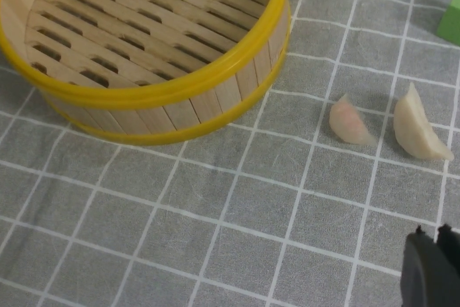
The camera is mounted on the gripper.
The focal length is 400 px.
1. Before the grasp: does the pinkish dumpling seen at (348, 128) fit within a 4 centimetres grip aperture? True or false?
true
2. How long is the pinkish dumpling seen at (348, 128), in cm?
about 3.7 centimetres
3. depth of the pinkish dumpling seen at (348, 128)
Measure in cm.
about 29.7 centimetres
